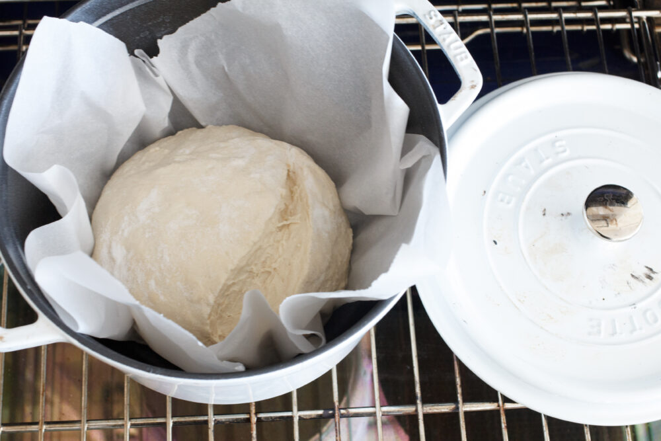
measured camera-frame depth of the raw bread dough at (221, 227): 54 cm.
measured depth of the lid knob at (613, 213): 57 cm.
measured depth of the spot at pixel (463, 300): 59 cm.
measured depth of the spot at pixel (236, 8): 56 cm.
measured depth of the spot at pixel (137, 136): 61 cm.
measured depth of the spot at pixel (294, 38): 56 cm.
